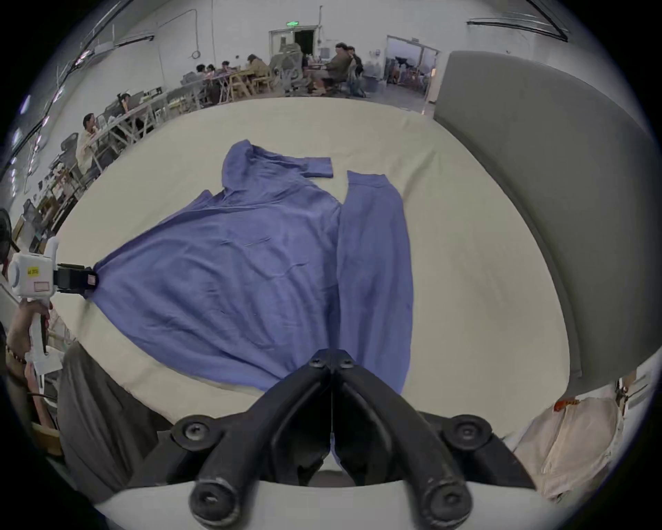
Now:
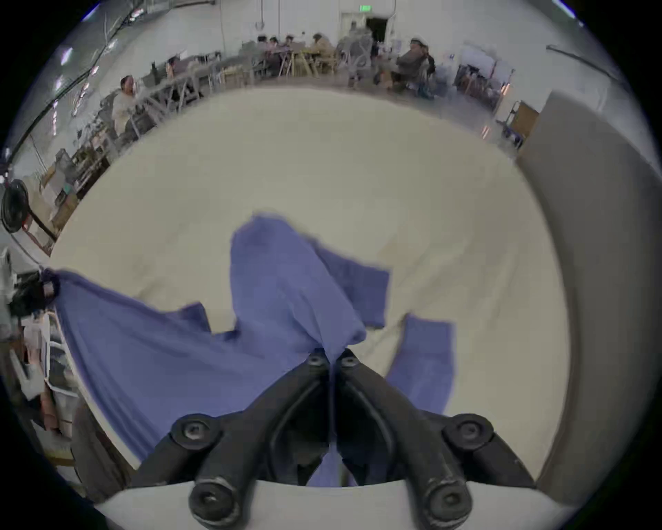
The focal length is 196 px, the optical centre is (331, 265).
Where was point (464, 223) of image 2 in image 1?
[384, 141]
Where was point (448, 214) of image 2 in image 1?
[370, 138]
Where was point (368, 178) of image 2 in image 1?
[311, 130]
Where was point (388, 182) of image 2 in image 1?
[325, 130]
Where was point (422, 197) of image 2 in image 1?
[350, 133]
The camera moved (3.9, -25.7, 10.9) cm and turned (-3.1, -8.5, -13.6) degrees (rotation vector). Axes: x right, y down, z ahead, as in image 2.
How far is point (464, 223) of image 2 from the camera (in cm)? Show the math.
Match in image 1: (384, 141)
Lens distortion: too large to triangulate
Estimated depth ≈ 34.4 cm
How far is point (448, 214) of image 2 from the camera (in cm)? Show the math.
Match in image 1: (370, 138)
Lens distortion: too large to triangulate
Estimated depth ≈ 34.9 cm
